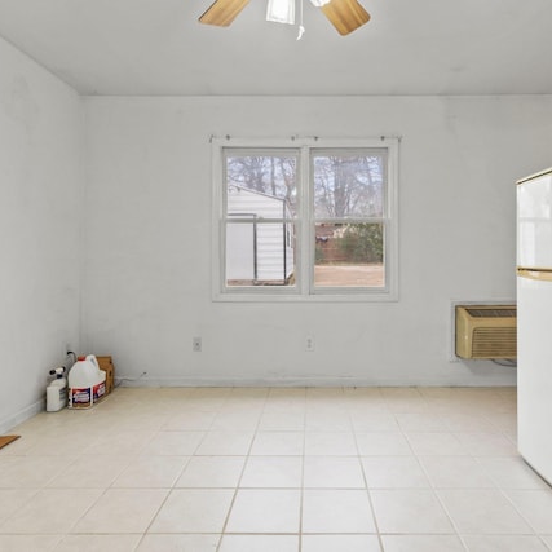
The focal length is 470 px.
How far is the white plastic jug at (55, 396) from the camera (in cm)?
336.1
